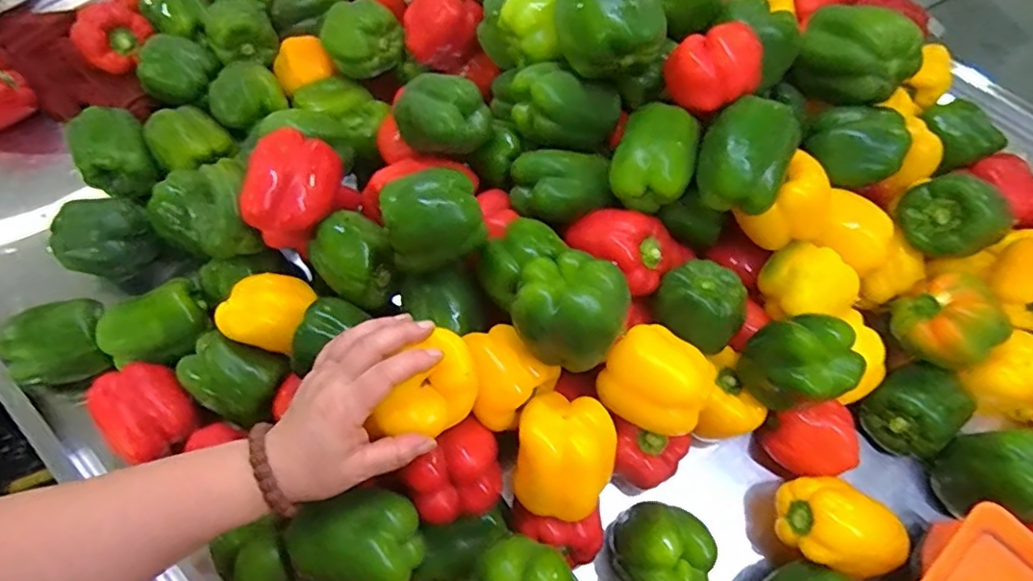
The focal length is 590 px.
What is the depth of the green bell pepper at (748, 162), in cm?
49.5
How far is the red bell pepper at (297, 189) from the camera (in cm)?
52.9
